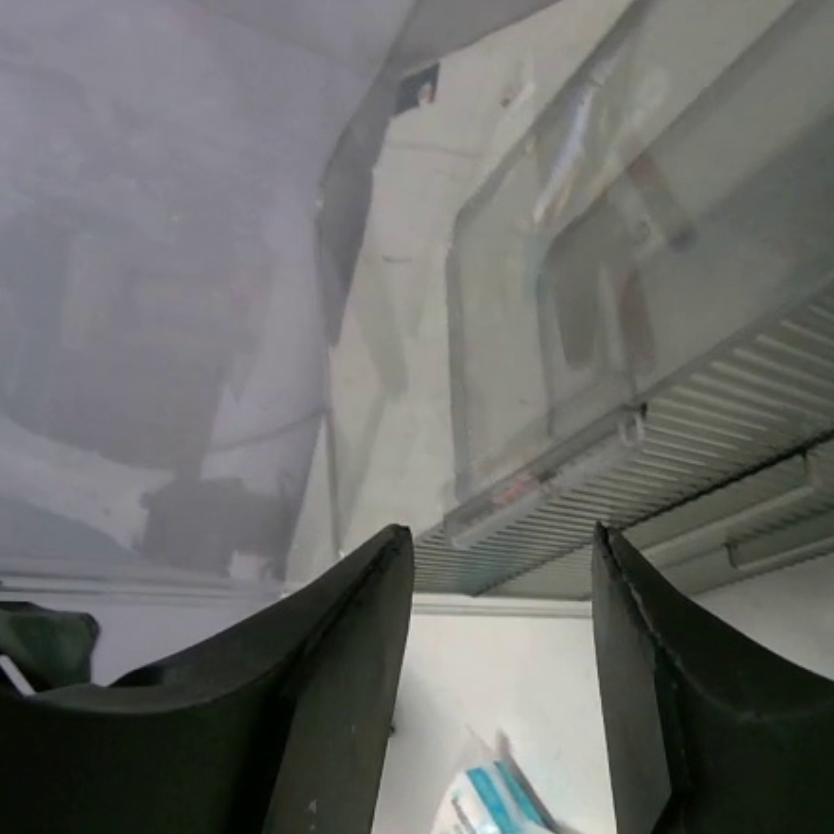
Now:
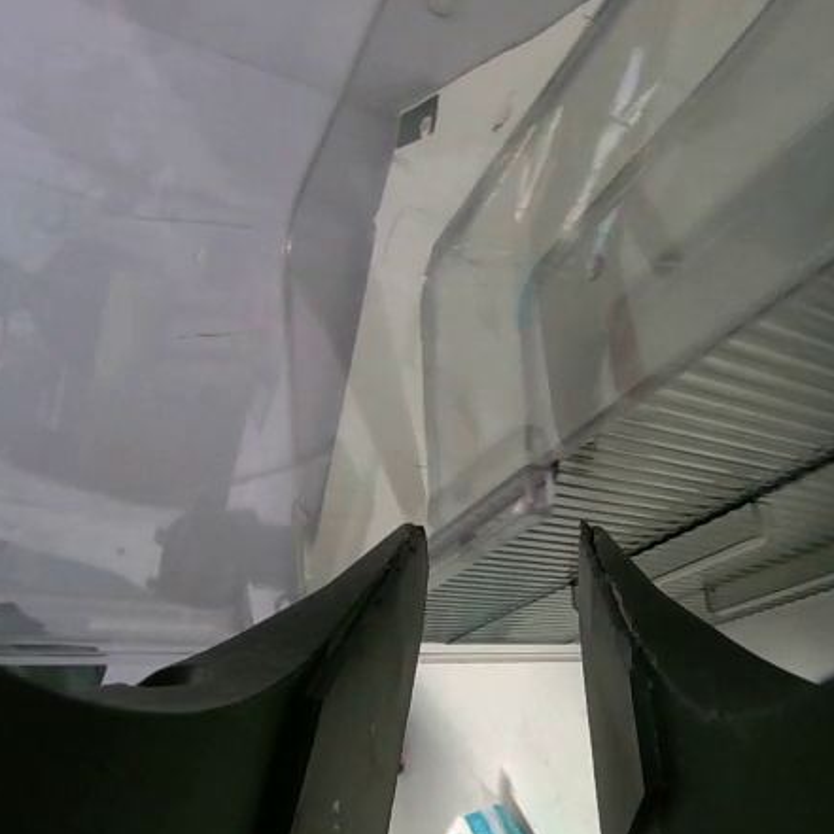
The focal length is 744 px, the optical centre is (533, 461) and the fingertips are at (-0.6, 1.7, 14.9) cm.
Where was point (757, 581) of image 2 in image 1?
[780, 537]
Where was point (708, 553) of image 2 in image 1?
[730, 511]
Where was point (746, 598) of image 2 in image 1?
[769, 553]
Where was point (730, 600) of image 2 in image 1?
[754, 555]
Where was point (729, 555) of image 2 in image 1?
[752, 512]
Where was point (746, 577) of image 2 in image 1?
[770, 533]
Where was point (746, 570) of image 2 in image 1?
[771, 525]
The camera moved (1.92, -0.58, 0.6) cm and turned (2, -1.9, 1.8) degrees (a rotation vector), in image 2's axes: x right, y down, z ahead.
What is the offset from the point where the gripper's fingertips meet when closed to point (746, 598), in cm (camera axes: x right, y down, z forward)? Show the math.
In image 1: (769, 553)
Lens distortion: small
With the camera's turn undone = (769, 553) rotated by (-2, 1.9, -1.8) degrees = (801, 573)
Parallax in x = 801 - 746 = 55 px
Pixels from centre = 801 - 533 = 268 px
Depth = (focal length * move right - pixels from centre * move ahead) / parallax = (744 * 1.92 - 268 * 0.6) / 55 = (1428.48 - 160.8) / 55 = 1267.68 / 55 = 23.0 cm
Right of the camera = (x - centre x) * depth / focal length = (746 - 533) * 23.0 / 744 = 6.6 cm
Down from the camera = (y - centre y) * depth / focal length = (598 - 461) * 23.0 / 744 = 4.2 cm
Offset = (right, down, depth) - fingertips = (6.6, 4.2, 23.0) - (-0.6, 1.7, 14.9) = (7.2, 2.5, 8.1) cm
If I closed now, would that point be between the fingertips? no
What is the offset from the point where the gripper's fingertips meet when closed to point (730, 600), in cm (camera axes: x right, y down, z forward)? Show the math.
In image 1: (754, 555)
Lens distortion: small
With the camera's turn undone = (754, 555) rotated by (-2, 1.9, -1.8) degrees = (786, 575)
Parallax in x = 786 - 730 = 56 px
Pixels from centre = 786 - 533 = 253 px
Depth = (focal length * move right - pixels from centre * move ahead) / parallax = (744 * 1.92 - 253 * 0.6) / 56 = (1428.48 - 151.8) / 56 = 1276.68 / 56 = 22.8 cm
Right of the camera = (x - centre x) * depth / focal length = (730 - 533) * 22.8 / 744 = 6.0 cm
Down from the camera = (y - centre y) * depth / focal length = (600 - 461) * 22.8 / 744 = 4.3 cm
Offset = (right, down, depth) - fingertips = (6.0, 4.3, 22.8) - (-0.6, 1.7, 14.9) = (6.6, 2.6, 7.9) cm
If I closed now, would that point be between the fingertips? no
